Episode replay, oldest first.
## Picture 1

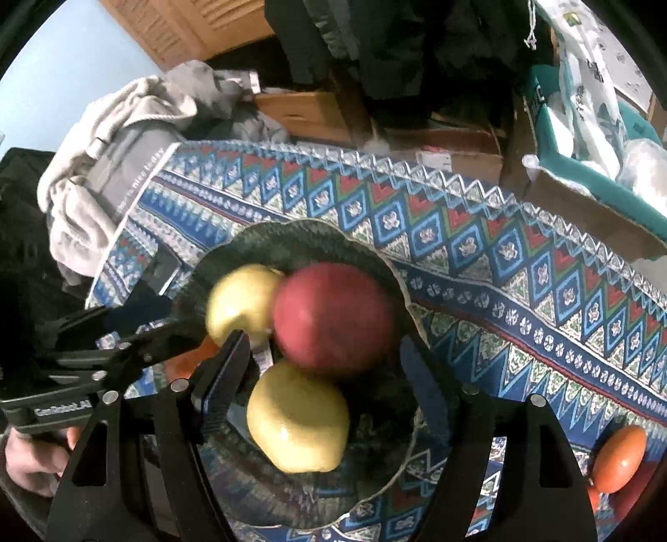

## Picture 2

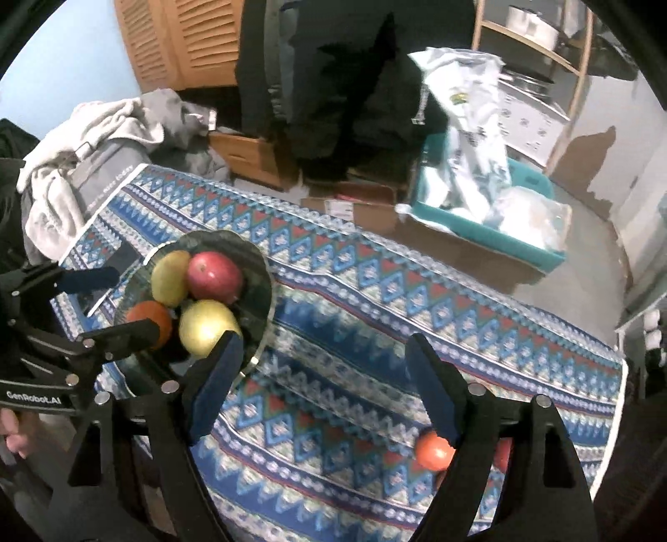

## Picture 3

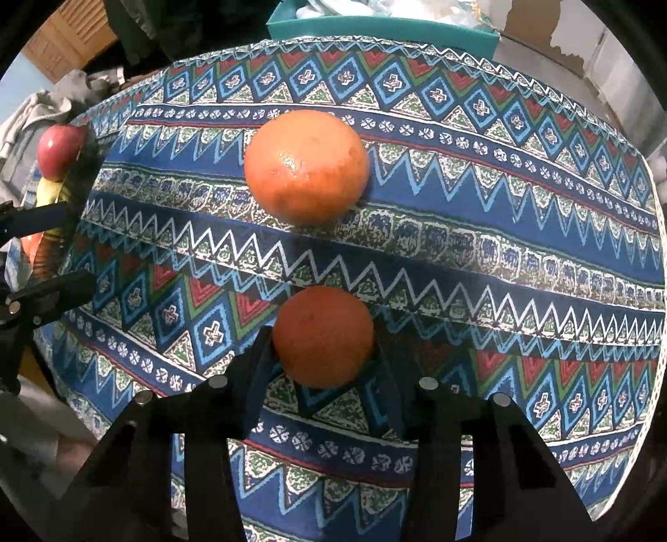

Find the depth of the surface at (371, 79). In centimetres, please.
15.6 centimeters

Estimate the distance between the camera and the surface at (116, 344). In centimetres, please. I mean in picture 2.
9.9 centimeters

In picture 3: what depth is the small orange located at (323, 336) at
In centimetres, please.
9.5 centimeters

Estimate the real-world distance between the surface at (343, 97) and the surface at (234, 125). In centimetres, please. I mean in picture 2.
60.2 centimeters

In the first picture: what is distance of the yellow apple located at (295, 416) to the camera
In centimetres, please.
11.5 centimeters

